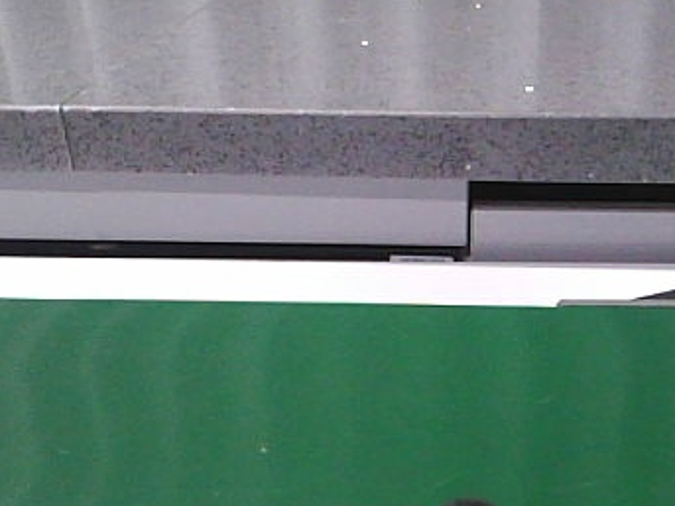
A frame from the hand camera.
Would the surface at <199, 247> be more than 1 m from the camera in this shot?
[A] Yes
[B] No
[B]
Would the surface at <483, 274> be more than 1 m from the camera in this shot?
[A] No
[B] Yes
[A]
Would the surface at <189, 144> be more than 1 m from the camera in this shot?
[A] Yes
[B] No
[B]
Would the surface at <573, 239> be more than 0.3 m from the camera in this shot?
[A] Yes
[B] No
[A]
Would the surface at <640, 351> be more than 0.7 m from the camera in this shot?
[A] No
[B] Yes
[A]
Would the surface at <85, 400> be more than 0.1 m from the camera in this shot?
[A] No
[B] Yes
[B]
